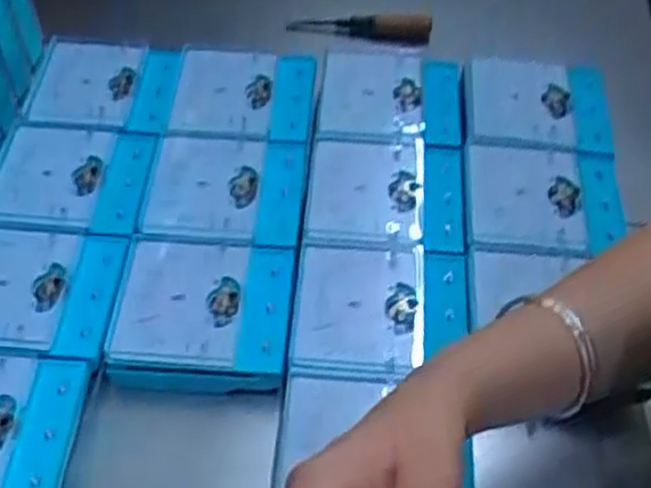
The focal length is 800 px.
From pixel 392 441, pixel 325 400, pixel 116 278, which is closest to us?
pixel 392 441

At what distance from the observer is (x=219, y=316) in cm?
52.1

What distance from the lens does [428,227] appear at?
565 millimetres

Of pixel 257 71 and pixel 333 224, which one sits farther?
pixel 257 71

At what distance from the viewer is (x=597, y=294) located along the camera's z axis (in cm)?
39.5

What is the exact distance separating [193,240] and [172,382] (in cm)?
10.1

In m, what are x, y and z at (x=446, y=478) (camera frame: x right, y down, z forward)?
(0.049, 0.095, 0.328)

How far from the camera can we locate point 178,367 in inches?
19.88

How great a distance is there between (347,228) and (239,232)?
7.5cm

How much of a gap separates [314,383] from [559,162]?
256 mm

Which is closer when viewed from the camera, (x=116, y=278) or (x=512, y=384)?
(x=512, y=384)

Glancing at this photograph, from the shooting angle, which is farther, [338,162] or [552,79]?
[552,79]

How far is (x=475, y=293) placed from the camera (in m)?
0.54

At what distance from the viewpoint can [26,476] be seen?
18.15 inches

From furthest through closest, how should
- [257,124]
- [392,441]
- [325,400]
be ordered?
[257,124], [325,400], [392,441]

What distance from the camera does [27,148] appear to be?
0.60 metres

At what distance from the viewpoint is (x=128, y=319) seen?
0.51 meters

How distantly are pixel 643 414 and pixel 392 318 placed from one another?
16.3 centimetres

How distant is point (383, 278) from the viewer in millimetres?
545

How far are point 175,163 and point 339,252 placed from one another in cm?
14.4

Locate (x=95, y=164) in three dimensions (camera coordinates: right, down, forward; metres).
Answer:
(-0.172, -0.059, 0.595)

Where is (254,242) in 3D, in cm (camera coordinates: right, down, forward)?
(-4.9, -0.1, 55.6)

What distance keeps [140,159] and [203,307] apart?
148 mm
